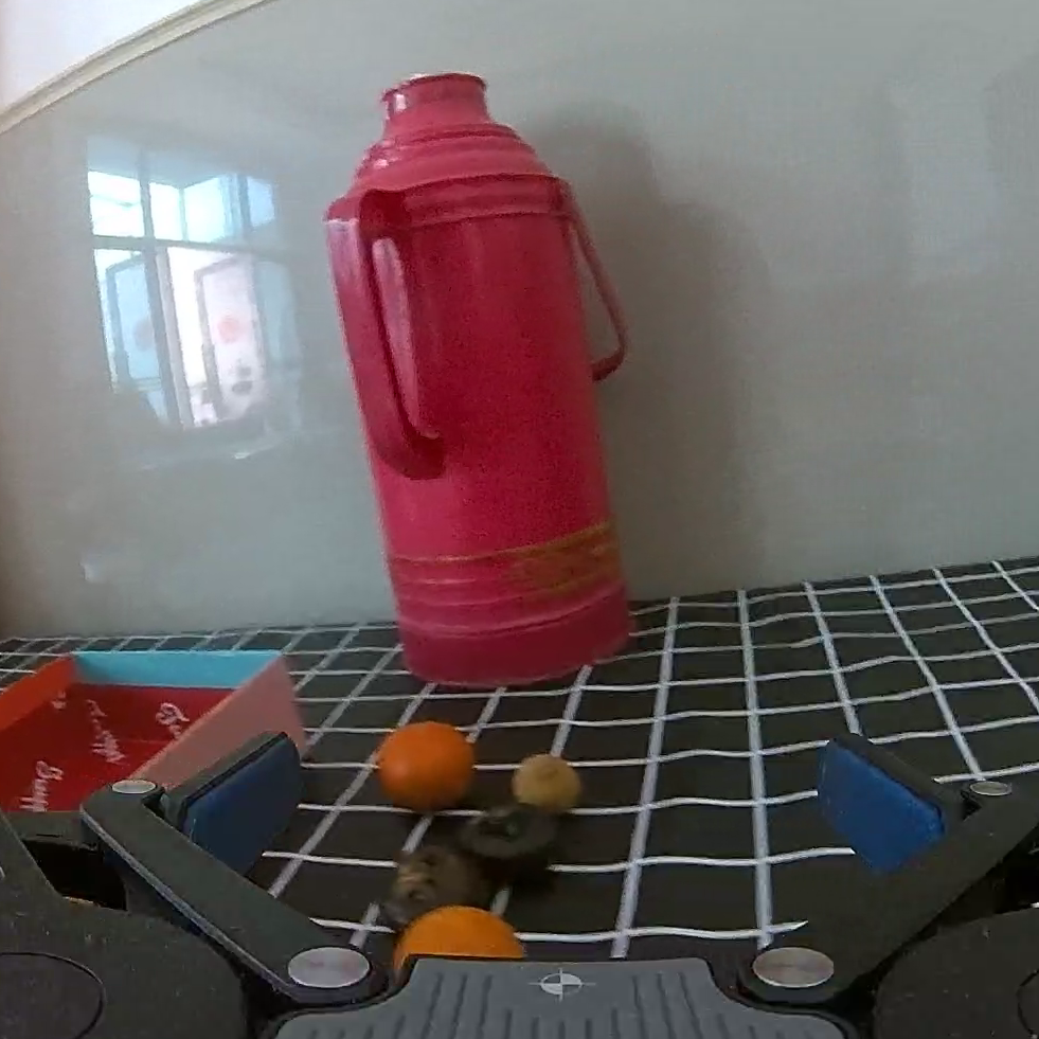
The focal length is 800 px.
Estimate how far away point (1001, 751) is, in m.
0.296
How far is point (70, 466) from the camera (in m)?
0.661
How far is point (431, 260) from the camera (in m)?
0.399
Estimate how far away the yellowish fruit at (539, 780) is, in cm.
33.6
